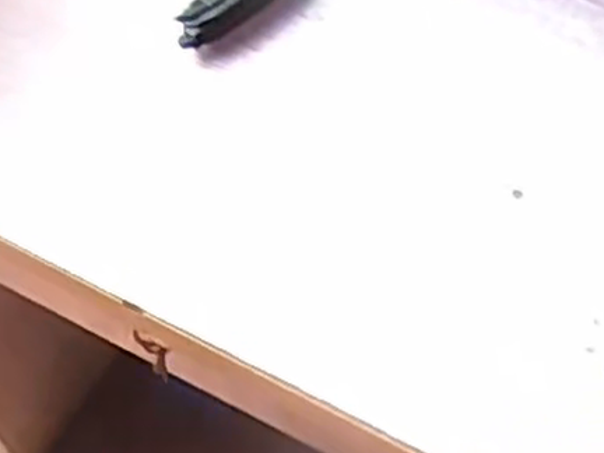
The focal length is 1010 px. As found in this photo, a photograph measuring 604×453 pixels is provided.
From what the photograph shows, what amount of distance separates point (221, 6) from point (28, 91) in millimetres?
112

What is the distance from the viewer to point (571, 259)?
1.549 feet

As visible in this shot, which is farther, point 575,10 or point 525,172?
point 575,10

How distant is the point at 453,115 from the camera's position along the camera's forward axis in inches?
20.61

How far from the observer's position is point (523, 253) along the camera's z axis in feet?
1.586

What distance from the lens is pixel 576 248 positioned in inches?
18.65

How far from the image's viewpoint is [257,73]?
543 mm

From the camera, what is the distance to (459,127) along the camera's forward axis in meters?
0.521

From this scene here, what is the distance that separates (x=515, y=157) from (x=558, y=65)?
0.063 m

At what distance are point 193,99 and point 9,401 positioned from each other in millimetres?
588

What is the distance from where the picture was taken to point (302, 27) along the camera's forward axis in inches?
21.84

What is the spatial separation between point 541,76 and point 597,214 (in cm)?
8.9

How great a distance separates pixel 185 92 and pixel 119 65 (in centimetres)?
3.9

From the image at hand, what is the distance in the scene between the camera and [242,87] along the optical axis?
0.540 metres

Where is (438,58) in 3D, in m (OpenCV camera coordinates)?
(0.072, -0.090, 0.541)

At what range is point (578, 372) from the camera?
0.445 metres

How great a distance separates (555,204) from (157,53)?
0.728 ft

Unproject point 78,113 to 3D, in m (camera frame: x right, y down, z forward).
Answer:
(-0.117, -0.059, 0.522)

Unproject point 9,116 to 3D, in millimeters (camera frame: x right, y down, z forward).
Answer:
(-153, -57, 515)
